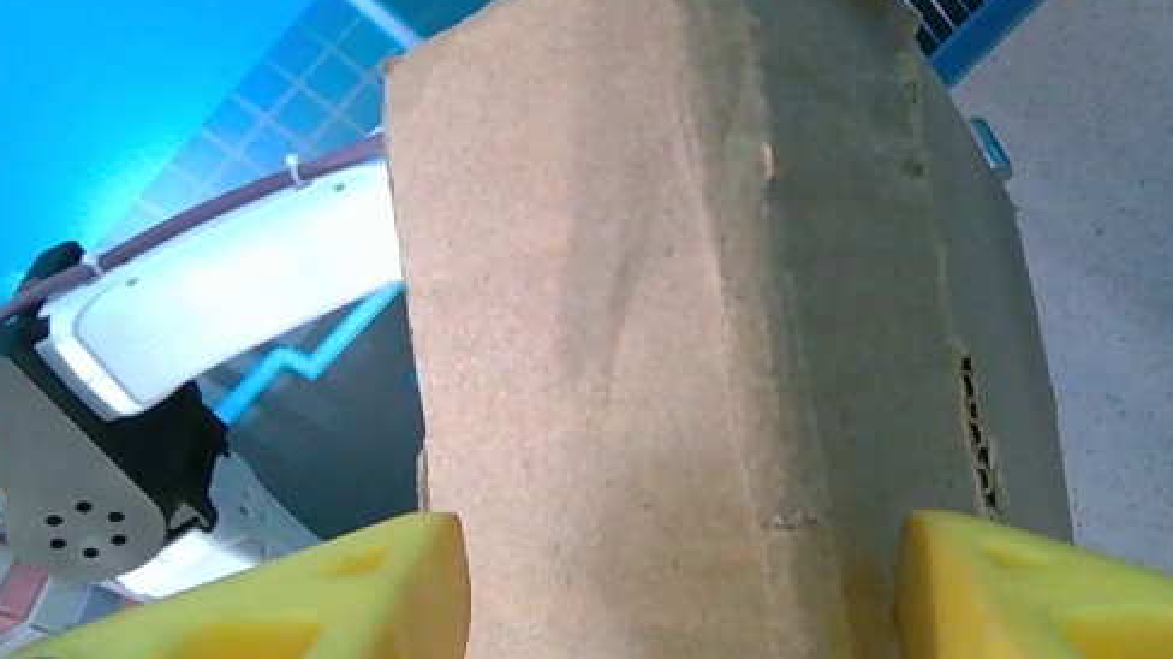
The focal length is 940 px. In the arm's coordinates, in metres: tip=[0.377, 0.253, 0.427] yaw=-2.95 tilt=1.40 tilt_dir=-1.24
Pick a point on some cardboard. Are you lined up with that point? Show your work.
Cardboard: pixel (715, 248)
Going straight down, the gripper lands at: (682, 560)
Offset right in the picture: about 0.017 m
Offset up in the picture: about 0.022 m
Picture right, in the arm's axes = (cos(yaw), sin(yaw)) = (cos(-2.95), sin(-2.95)) = (-0.982, -0.190)
Picture up, in the arm's axes = (-sin(yaw), cos(yaw)) = (0.190, -0.982)
Move = offset right * picture right + offset up * picture up = 0.017 * (-0.982, -0.190) + 0.022 * (0.190, -0.982) = (-0.013, -0.025) m
Target = tip + move = (0.377, 0.253) + (-0.013, -0.025) = (0.364, 0.228) m
Distance to move = sqrt((-0.013)^2 + (-0.025)^2) = 0.028 m
Lined up (within 0.02 m)? 0.028 >= 0.02, so no
